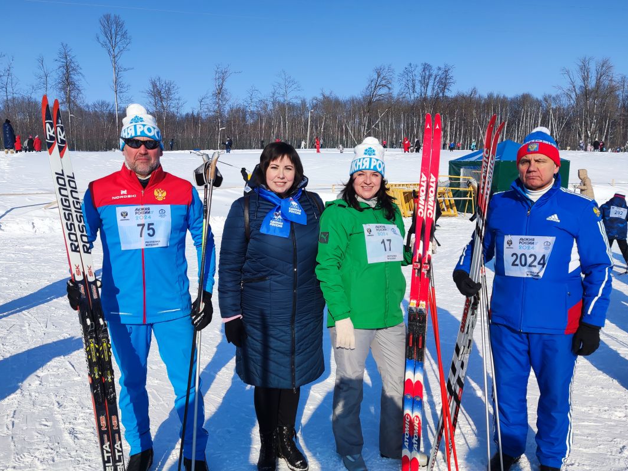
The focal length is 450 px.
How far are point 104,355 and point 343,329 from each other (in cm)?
131

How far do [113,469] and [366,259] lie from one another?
1808mm

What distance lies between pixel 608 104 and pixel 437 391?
67.6 metres

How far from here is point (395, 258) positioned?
8.63 ft

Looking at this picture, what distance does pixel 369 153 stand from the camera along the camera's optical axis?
8.77 ft

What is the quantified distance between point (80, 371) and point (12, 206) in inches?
455

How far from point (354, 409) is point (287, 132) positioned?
54.7 meters

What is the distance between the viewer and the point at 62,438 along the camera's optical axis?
9.86 ft

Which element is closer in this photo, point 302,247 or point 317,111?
point 302,247

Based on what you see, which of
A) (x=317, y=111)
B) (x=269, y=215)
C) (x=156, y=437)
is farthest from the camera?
(x=317, y=111)

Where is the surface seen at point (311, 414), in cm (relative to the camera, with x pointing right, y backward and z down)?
(-2, -341, 135)

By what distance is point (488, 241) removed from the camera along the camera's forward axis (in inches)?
112

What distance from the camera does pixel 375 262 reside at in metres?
2.56

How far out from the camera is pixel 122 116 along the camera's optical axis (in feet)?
165

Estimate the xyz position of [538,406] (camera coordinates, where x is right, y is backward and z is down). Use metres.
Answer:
(1.29, -2.63, 0.98)

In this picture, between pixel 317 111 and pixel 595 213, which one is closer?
pixel 595 213

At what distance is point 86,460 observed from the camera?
2775mm

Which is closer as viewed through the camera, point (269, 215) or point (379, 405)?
point (269, 215)

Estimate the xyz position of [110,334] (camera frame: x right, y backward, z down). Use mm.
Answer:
(-1171, -2571, 567)

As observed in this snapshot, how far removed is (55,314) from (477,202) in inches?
205

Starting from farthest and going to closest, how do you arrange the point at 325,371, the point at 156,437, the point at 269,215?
the point at 325,371, the point at 156,437, the point at 269,215

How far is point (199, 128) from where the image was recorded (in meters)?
54.3

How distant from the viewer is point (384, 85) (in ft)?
165
